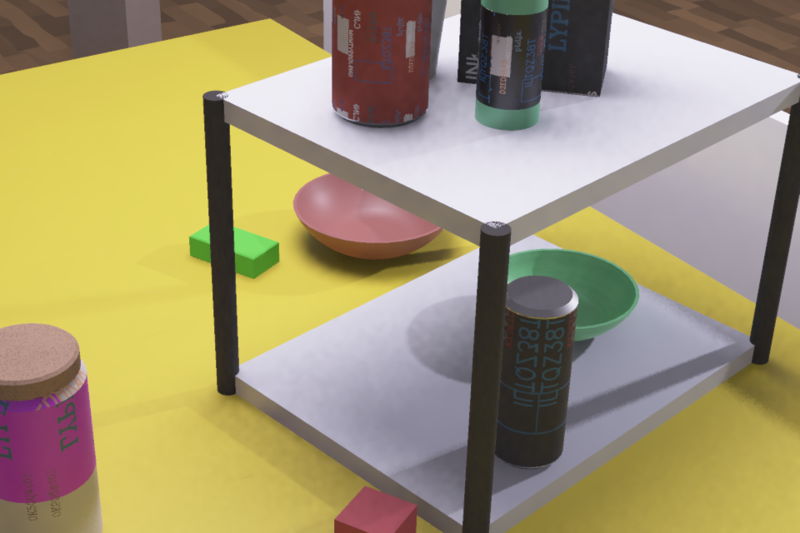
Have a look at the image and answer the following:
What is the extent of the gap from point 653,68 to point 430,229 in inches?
13.16

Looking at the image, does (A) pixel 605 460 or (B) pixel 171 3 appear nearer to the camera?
(A) pixel 605 460

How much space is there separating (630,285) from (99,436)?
1.467 feet

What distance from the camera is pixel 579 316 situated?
1.173 m

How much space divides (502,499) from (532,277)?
0.155 meters

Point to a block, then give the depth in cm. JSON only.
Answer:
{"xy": [247, 251], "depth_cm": 125.3}

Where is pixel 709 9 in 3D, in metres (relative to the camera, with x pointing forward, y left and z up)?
(3.943, -0.869, 0.722)

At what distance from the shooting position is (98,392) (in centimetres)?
109.8

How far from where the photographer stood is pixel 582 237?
133.6cm

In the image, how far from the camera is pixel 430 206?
0.858 m

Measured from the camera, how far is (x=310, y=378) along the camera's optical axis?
42.99 inches

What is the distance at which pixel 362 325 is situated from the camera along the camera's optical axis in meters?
1.161

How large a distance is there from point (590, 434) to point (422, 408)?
127mm

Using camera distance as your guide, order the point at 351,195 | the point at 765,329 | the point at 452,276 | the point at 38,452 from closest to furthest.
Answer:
1. the point at 38,452
2. the point at 765,329
3. the point at 452,276
4. the point at 351,195

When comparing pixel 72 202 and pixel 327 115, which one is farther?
pixel 72 202

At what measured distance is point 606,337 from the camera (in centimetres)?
115.3

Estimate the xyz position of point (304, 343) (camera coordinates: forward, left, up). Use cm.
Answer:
(113.5, 7.7, -6.2)

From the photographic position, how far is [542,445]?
986mm
